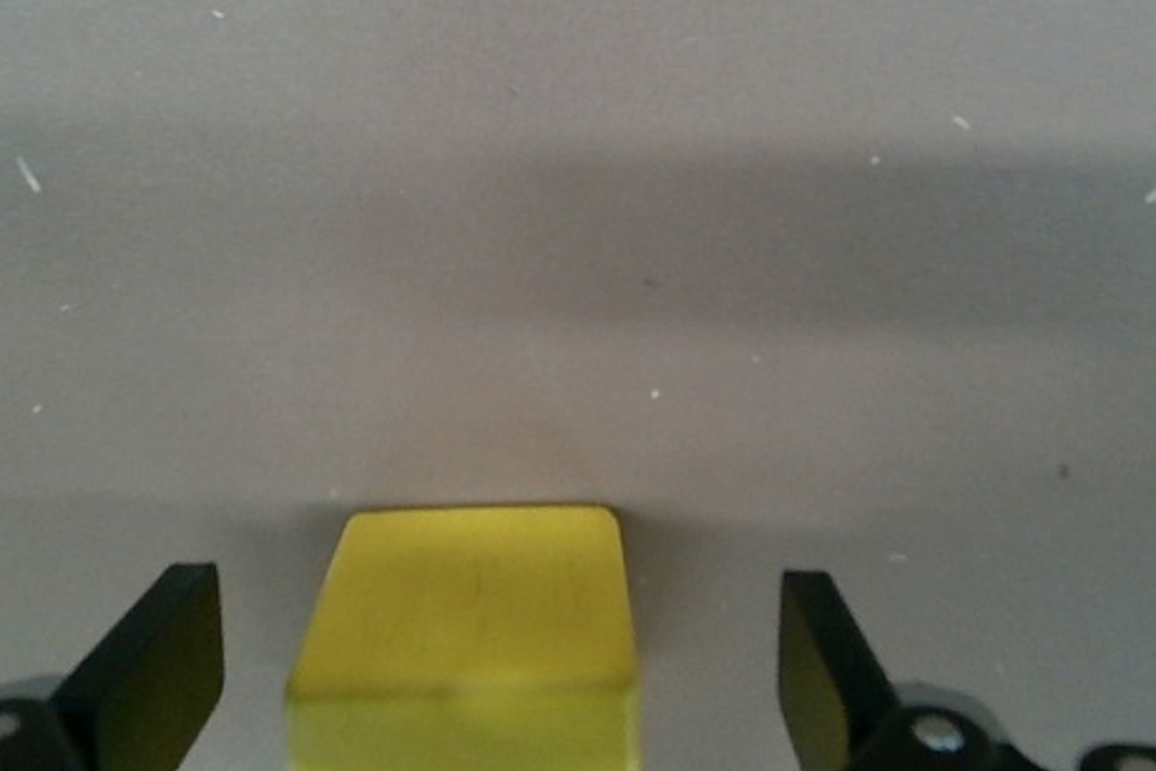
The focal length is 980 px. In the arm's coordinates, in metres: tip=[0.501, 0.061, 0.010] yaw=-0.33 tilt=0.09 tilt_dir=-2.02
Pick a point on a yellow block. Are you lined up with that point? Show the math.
Yellow block: pixel (463, 679)
Spot straight below the gripper: (510, 596)
Gap right in the picture ≈ -0.005 m
Gap up in the picture ≈ 0.005 m, ignoring height (the point only appears below the landing spot because of the viewpoint)
Picture right, in the arm's axes = (cos(yaw), sin(yaw)) = (cos(-0.33), sin(-0.33)) = (0.946, -0.324)
Picture up, in the arm's axes = (-sin(yaw), cos(yaw)) = (0.324, 0.946)
Move = gap right × picture right + gap up × picture up = -0.005 × (0.946, -0.324) + 0.005 × (0.324, 0.946) = (-0.003, 0.006) m
Target = tip + move = (0.501, 0.061) + (-0.003, 0.006) = (0.498, 0.067) m
Length of the move = √((-0.003)² + 0.006²) = 0.007 m
Lined up (within 0.02 m)? 0.007 < 0.02, so yes
